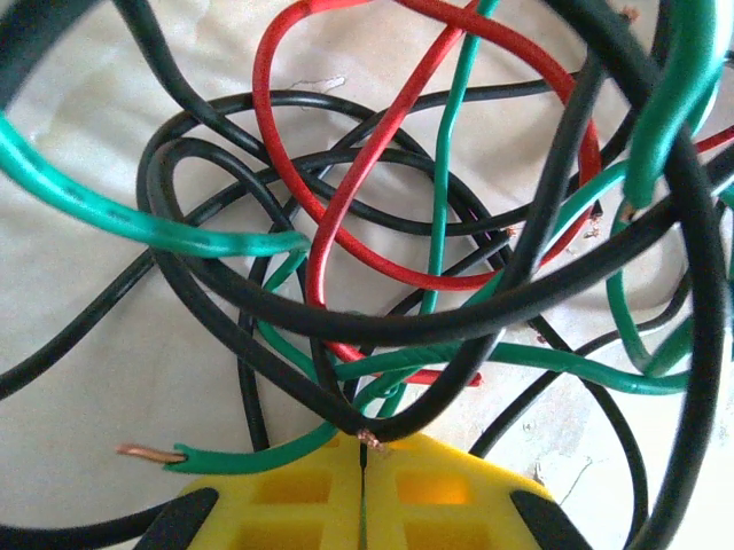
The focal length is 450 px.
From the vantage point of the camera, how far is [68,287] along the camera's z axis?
0.276 ft

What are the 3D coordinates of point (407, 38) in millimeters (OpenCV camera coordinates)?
(13, -62, 116)

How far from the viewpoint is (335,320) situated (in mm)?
49

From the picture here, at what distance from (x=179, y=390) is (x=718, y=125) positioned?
189 mm

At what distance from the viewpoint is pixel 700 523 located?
13.1cm

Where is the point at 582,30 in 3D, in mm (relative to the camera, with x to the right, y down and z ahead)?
(22, -24, 44)

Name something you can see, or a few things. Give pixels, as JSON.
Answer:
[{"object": "black cable", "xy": [281, 369]}]

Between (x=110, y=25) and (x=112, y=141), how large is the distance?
25 millimetres

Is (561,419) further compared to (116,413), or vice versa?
(561,419)

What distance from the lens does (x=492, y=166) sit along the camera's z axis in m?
0.121

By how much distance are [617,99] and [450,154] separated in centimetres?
6.7

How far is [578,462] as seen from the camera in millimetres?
119

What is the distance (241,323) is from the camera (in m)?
0.092

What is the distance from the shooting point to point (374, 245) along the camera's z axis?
0.350ft

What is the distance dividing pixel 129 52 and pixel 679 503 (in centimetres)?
11.9

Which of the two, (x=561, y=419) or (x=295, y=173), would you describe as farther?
(x=561, y=419)

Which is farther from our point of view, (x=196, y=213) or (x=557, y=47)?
(x=557, y=47)

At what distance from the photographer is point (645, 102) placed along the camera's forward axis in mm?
44
